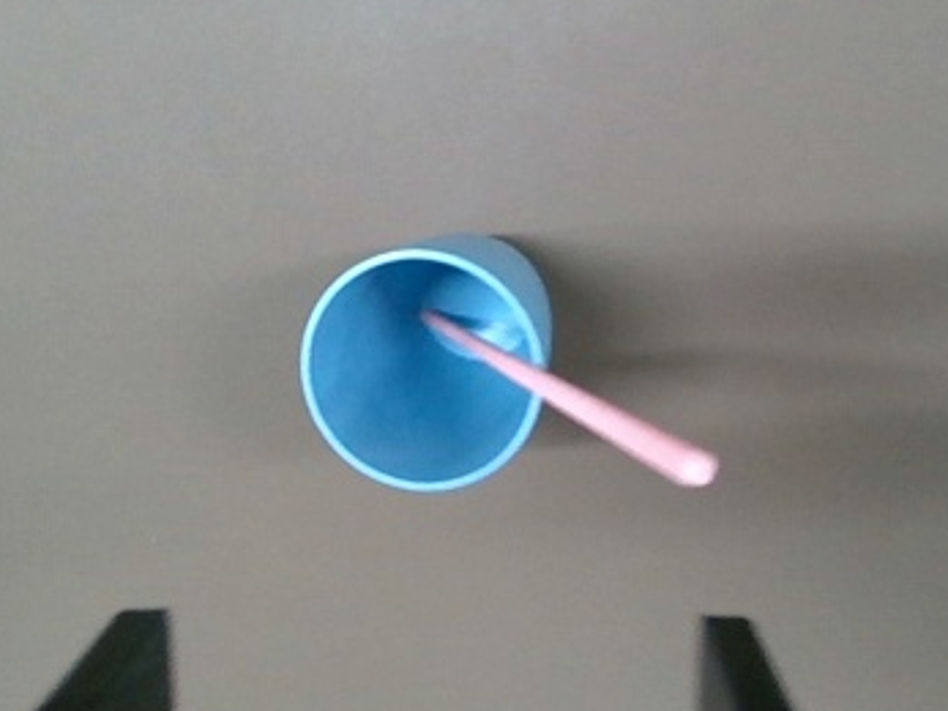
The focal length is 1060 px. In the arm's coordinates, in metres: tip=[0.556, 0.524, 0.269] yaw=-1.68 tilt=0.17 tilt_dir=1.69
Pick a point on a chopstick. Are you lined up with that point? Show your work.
Chopstick: at (569, 397)
Going straight down, the gripper lands at: (594, 312)
Gap right in the image ≈ 0.009 m (measured in the arm's xy plane; from this camera angle, the point appears left of the landing spot)
Gap up in the image ≈ 0.013 m (measured in the arm's xy plane; from this camera angle, the point appears below the landing spot)
Image right, in the arm's axes = (cos(yaw), sin(yaw)) = (cos(-1.68), sin(-1.68)) = (-0.109, -0.994)
Image up, in the arm's axes = (-sin(yaw), cos(yaw)) = (0.994, -0.109)
Move = gap right · image right + gap up · image up = 0.009 · (-0.109, -0.994) + 0.013 · (0.994, -0.109) = (0.012, -0.010) m
Target = tip + move = (0.556, 0.524) + (0.012, -0.010) = (0.568, 0.514) m
Length of the move = √(0.012² + (-0.010)²) = 0.016 m
Lined up (within 0.02 m)? 0.016 < 0.02, so yes
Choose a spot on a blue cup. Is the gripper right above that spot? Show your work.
Blue cup: at (422, 370)
Going straight down, the gripper lands at: (594, 312)
Gap right in the image ≈ -0.065 m
Gap up in the image ≈ -0.019 m
Image right, in the arm's axes = (cos(yaw), sin(yaw)) = (cos(-1.68), sin(-1.68)) = (-0.109, -0.994)
Image up, in the arm's axes = (-sin(yaw), cos(yaw)) = (0.994, -0.109)
Move = gap right · image right + gap up · image up = -0.065 · (-0.109, -0.994) + (-0.019) · (0.994, -0.109) = (-0.012, 0.067) m
Target = tip + move = (0.556, 0.524) + (-0.012, 0.067) = (0.544, 0.591) m
Length of the move = √((-0.012)² + 0.067²) = 0.068 m
Lined up (within 0.02 m)? 0.068 ≥ 0.02, so no
